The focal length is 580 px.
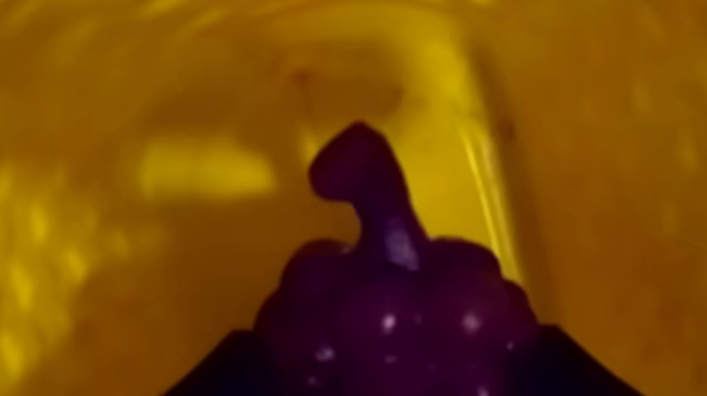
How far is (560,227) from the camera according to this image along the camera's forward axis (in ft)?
0.608

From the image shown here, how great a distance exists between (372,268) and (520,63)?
97mm

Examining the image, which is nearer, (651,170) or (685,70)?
(685,70)

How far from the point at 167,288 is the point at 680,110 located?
0.171 m

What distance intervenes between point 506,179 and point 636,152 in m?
0.060

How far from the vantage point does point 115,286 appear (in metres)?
0.180

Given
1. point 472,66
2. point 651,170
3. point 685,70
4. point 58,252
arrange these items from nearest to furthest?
point 685,70, point 651,170, point 58,252, point 472,66

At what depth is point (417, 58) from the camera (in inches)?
7.48

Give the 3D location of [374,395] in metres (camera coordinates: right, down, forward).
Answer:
(0.004, 0.038, 0.107)

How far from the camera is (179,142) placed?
0.195 m

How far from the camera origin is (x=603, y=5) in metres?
0.124

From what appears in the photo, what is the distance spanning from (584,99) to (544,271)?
67 millimetres

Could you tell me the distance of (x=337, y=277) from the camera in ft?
0.371

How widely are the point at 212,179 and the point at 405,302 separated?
4.32 inches

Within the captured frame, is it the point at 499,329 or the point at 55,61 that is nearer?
the point at 499,329

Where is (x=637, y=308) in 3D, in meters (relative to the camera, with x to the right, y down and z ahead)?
(0.084, 0.032, 0.154)

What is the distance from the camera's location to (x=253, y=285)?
0.655 ft

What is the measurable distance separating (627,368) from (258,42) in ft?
0.530

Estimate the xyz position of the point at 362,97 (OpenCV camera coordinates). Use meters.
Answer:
(0.003, -0.034, 0.193)

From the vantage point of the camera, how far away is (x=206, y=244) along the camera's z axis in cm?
19.9

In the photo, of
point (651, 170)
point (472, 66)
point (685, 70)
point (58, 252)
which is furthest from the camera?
point (472, 66)

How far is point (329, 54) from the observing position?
0.627ft

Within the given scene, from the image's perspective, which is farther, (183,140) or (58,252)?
(183,140)
